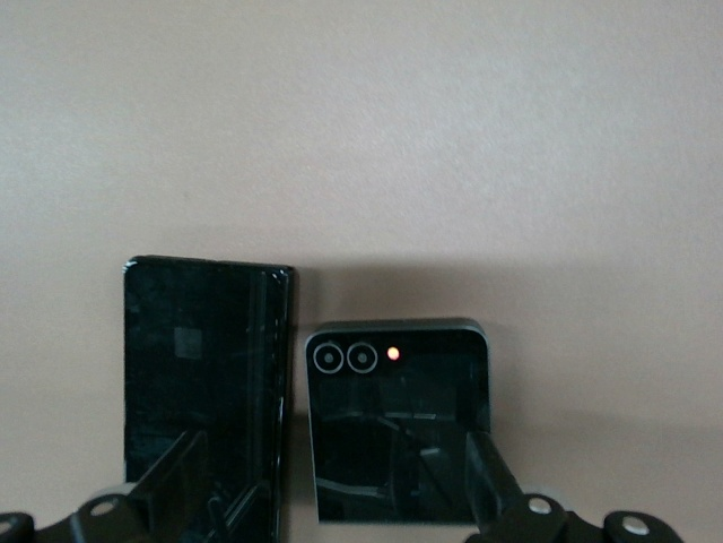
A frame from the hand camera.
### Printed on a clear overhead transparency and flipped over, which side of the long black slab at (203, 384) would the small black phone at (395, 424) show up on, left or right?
left

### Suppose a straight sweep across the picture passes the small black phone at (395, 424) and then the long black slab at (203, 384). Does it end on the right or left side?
left

